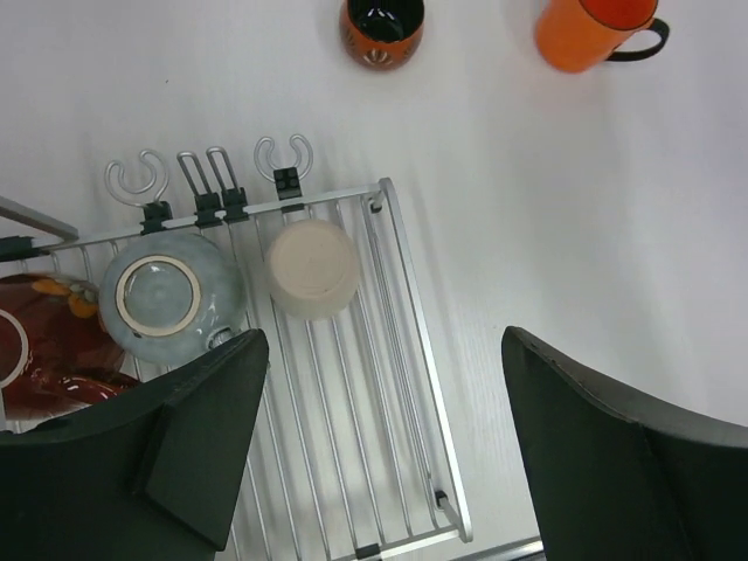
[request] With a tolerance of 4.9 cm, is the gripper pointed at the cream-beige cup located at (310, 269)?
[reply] No
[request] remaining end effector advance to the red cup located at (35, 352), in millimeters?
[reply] ~68 mm
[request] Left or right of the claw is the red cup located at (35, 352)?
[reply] Left
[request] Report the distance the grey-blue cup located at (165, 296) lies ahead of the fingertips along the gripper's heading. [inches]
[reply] ~4.0 in
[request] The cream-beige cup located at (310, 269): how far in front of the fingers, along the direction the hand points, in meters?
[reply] ~0.111 m
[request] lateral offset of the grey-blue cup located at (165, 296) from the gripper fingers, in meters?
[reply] 0.142 m to the left
